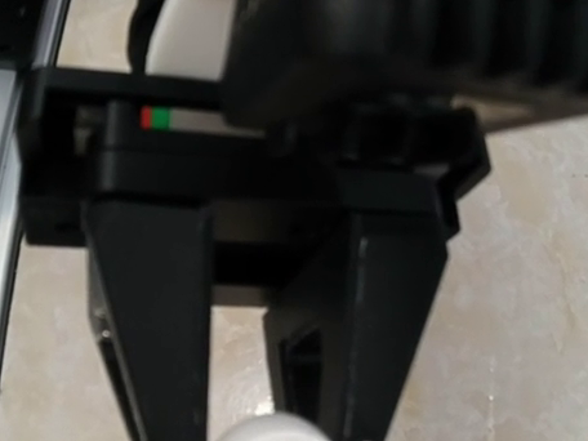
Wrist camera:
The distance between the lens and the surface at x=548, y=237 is 17.9 in.
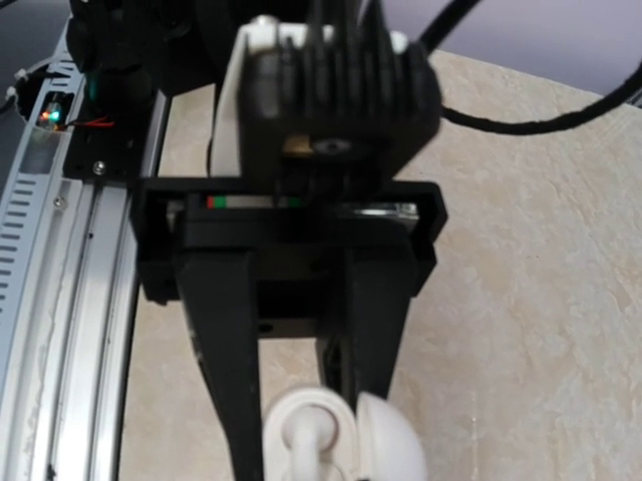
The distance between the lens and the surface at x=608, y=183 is 24.2 in.
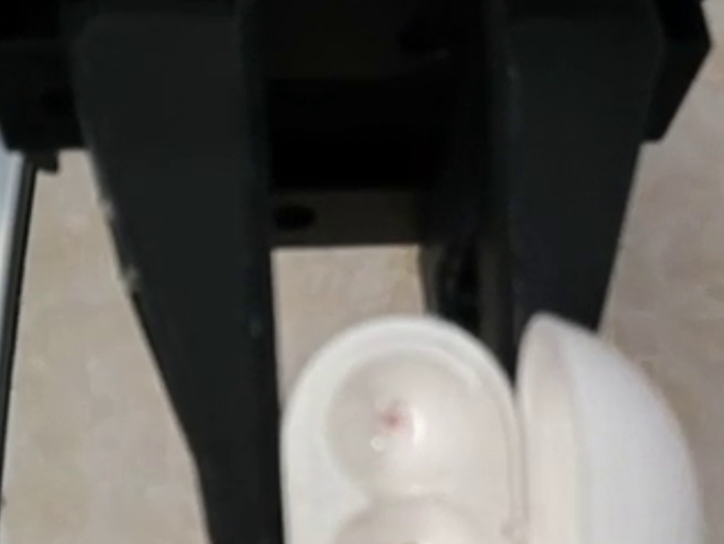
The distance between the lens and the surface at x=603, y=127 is 5.0 in.
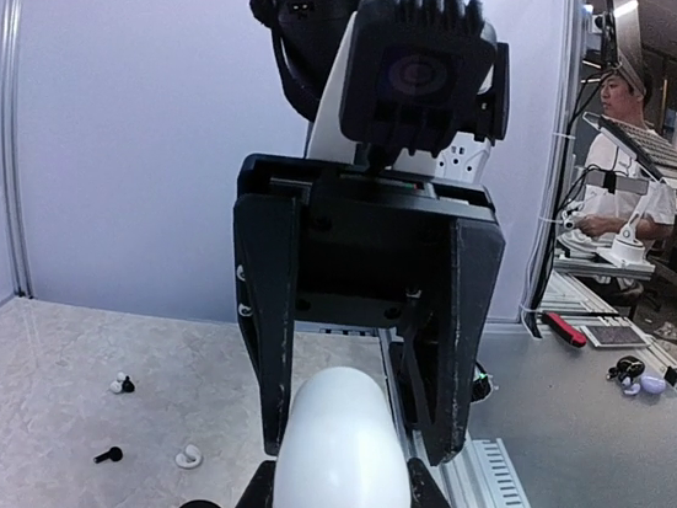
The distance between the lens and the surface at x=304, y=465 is 2.6 in.
